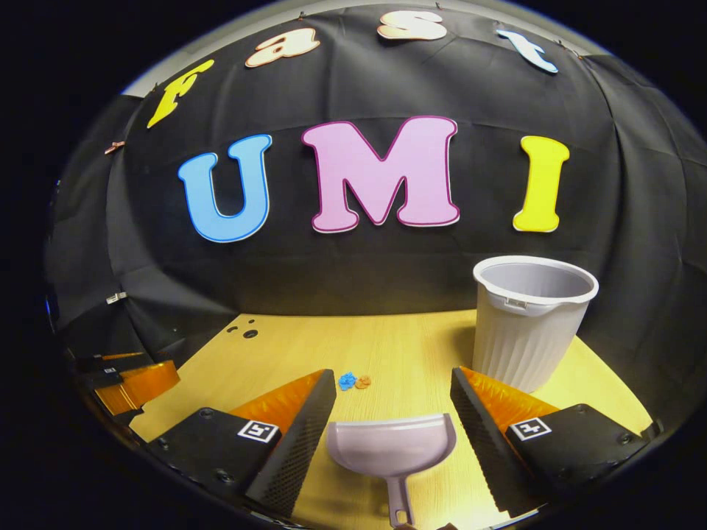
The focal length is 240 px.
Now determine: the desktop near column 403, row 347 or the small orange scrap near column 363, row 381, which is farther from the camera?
desktop
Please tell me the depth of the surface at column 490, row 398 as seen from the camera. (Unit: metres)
0.085
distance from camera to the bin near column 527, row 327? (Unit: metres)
0.227
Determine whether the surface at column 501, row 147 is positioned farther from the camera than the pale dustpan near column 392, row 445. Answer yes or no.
yes
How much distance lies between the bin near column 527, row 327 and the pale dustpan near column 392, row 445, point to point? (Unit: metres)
0.291
